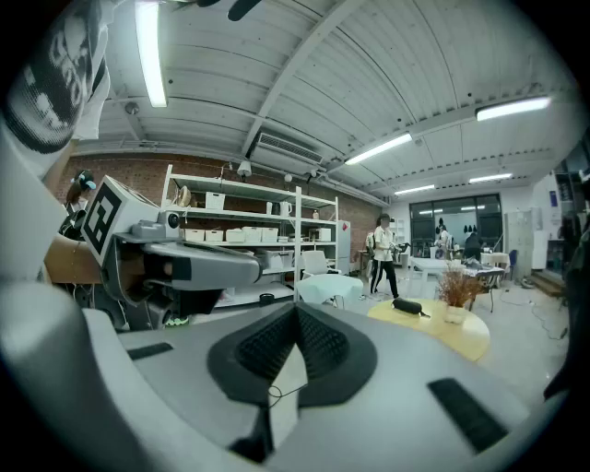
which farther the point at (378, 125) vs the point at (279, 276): the point at (279, 276)
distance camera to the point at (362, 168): 311cm
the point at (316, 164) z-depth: 272cm
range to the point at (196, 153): 194cm
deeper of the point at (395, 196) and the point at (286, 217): the point at (395, 196)
